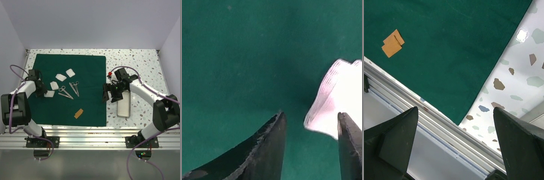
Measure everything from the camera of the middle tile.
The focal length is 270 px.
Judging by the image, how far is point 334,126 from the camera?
0.166m

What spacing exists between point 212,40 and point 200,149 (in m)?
0.072

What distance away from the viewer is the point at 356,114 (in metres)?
0.160

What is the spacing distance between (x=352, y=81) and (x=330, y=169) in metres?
0.066

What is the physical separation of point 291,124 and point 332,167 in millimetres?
44

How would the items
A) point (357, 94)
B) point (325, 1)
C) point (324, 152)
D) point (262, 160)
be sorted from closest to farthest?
point (262, 160) → point (325, 1) → point (357, 94) → point (324, 152)

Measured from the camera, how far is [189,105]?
168 mm

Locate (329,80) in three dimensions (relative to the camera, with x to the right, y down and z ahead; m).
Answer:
(0.033, -0.005, 0.152)

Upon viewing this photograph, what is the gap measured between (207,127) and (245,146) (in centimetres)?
7.8

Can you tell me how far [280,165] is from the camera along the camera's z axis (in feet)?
0.418

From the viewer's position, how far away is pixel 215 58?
6.00 inches

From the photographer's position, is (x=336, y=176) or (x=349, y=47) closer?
(x=349, y=47)

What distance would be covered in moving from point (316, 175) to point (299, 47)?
0.092 metres

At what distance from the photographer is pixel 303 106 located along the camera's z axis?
161mm

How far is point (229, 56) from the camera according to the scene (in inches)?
5.94

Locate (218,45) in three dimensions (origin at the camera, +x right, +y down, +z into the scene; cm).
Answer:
(-2.8, -2.4, 14.9)

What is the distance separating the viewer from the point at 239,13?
5.49 inches

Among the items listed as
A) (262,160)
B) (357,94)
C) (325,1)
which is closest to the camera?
(262,160)

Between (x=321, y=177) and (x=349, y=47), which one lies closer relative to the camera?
(x=349, y=47)

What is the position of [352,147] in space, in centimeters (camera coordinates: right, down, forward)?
(2.8, 2.0, 9.2)

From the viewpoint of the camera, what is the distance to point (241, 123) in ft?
0.559

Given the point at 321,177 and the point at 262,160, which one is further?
the point at 321,177
